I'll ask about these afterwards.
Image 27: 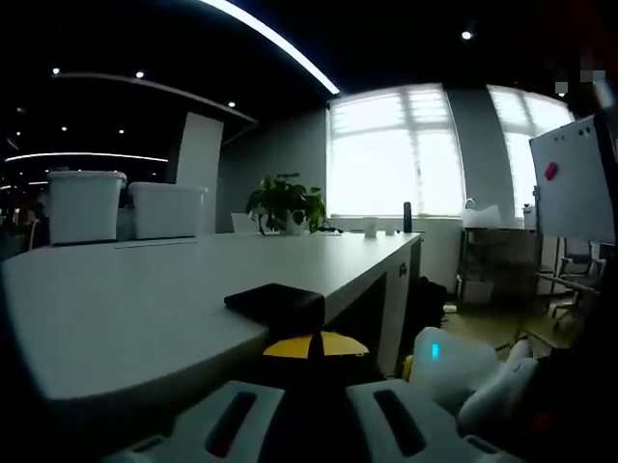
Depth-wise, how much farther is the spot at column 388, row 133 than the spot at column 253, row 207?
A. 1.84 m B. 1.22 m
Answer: B. 1.22 m
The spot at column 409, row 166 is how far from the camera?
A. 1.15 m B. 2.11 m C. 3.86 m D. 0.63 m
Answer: B. 2.11 m
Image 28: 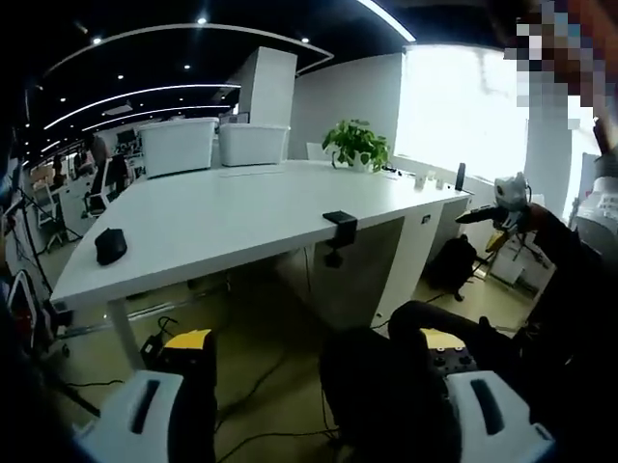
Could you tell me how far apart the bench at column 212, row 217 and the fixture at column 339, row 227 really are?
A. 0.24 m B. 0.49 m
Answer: A. 0.24 m
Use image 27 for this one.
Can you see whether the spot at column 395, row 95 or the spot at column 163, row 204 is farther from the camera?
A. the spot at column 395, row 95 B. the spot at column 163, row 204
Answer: A. the spot at column 395, row 95
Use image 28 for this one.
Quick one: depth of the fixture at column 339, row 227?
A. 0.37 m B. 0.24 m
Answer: A. 0.37 m
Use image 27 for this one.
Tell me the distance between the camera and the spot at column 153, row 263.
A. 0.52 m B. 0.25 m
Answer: B. 0.25 m
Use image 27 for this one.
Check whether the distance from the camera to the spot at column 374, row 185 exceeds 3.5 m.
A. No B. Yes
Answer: A. No
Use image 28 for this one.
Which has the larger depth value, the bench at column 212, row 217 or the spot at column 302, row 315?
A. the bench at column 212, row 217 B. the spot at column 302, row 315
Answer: B. the spot at column 302, row 315
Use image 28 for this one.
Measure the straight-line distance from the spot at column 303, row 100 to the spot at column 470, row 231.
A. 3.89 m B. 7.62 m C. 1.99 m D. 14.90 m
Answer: A. 3.89 m
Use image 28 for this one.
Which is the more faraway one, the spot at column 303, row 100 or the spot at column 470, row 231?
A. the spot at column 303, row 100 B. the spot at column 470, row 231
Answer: A. the spot at column 303, row 100
